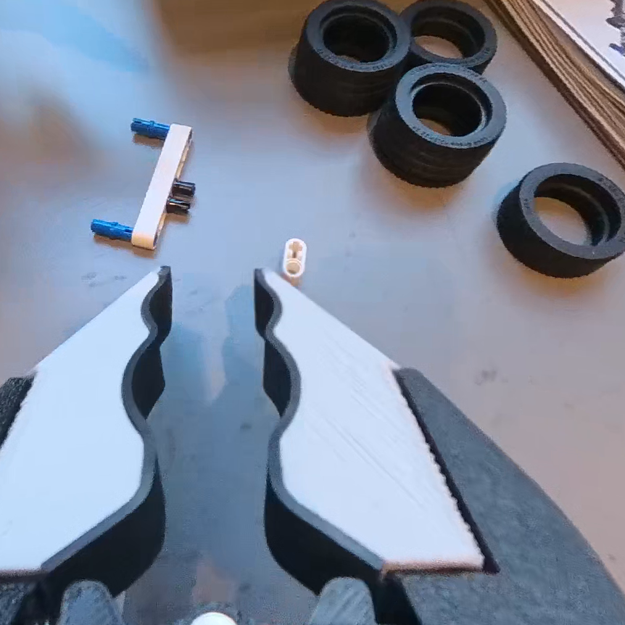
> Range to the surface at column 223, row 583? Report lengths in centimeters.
~13.9 centimeters.
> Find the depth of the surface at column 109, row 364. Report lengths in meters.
~0.091 meters.
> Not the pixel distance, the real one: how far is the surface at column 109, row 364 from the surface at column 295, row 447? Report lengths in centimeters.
~4.0 centimeters.
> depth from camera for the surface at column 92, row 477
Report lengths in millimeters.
~68 millimeters.
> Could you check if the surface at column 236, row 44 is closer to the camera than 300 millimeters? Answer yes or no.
Yes.
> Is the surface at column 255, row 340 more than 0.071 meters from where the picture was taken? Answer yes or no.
Yes.
